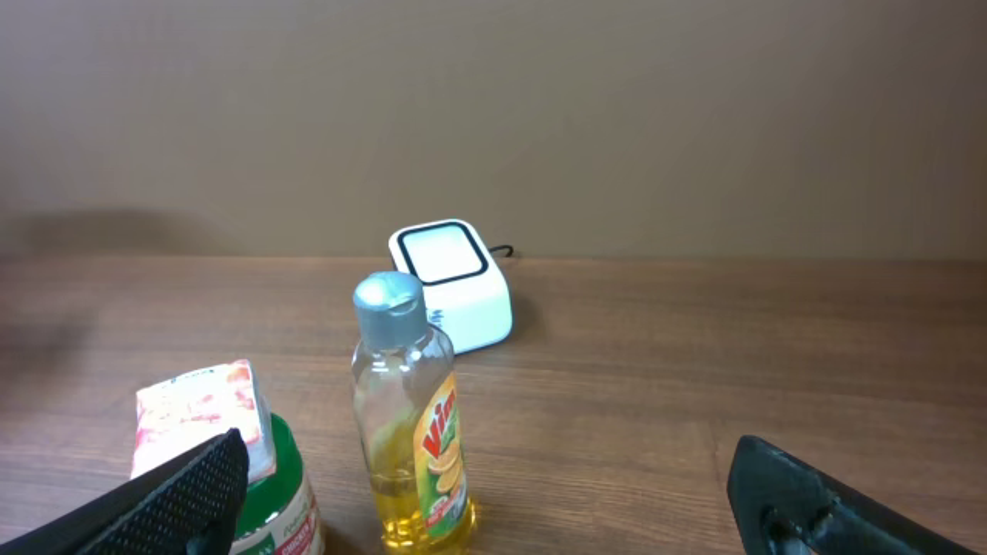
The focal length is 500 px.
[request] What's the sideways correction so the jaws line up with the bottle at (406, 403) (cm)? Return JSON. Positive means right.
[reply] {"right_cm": -3.8}
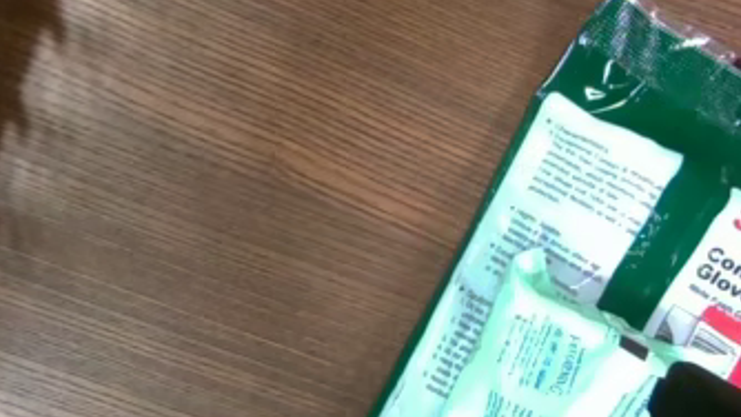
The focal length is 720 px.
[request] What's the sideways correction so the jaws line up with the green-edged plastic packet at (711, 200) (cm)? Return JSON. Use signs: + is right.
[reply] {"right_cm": 15.4}
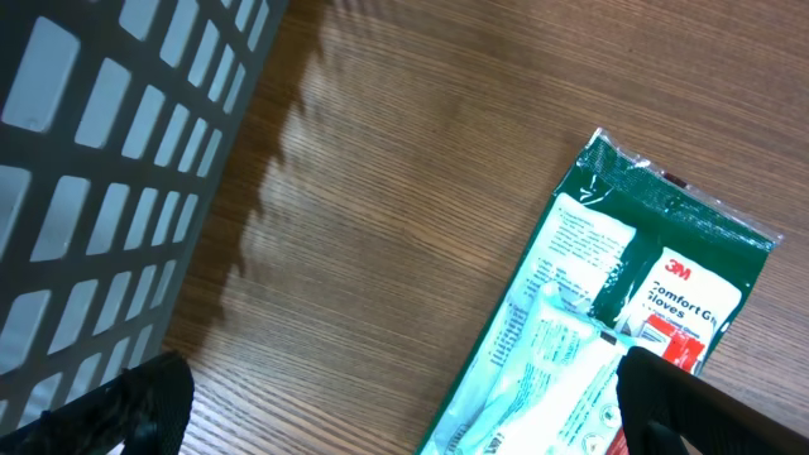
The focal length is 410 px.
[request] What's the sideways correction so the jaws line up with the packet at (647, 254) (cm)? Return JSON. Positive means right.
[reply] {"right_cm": 15.1}
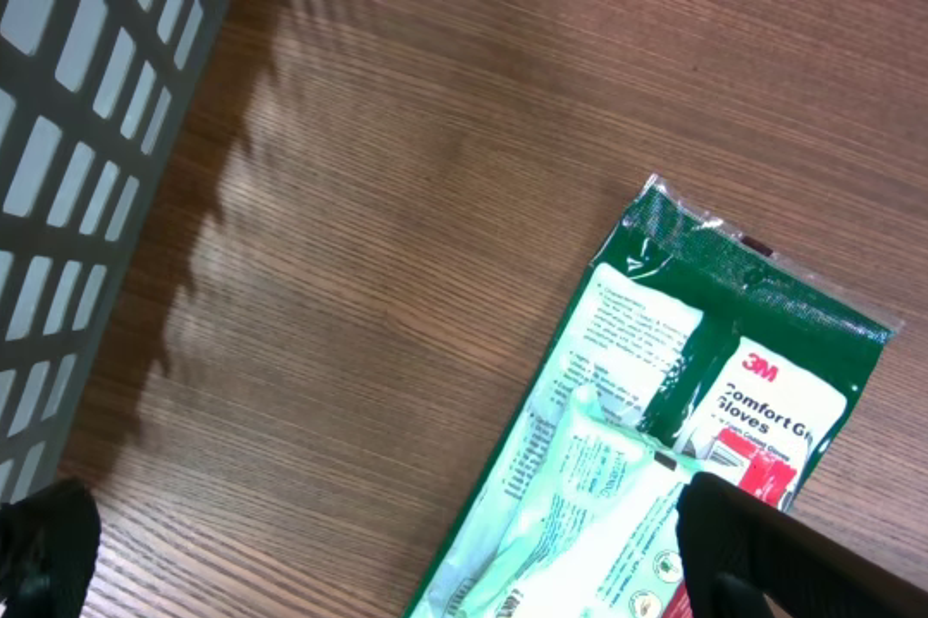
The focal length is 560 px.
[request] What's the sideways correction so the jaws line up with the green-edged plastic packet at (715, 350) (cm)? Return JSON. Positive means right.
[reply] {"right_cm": 14.9}
